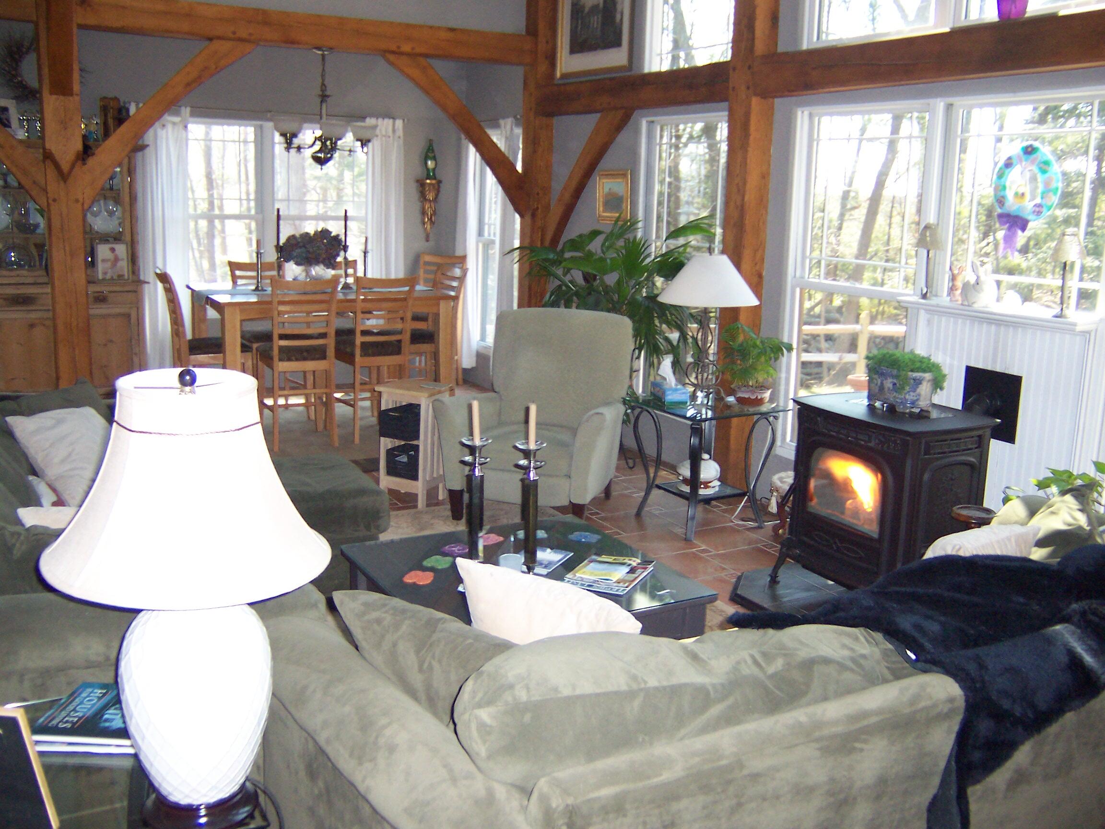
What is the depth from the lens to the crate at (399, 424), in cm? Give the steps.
Opposite edges: (378, 422), (420, 422)
Actual size parallel to the image plane ≈ 21.5 cm
Size in pixels = 420 − 378 = 42 px
Focal length ≈ 1050 px
Depth = focal length × actual size / size in pixels = 1050 × 21.5 / 42 = 537.5 cm
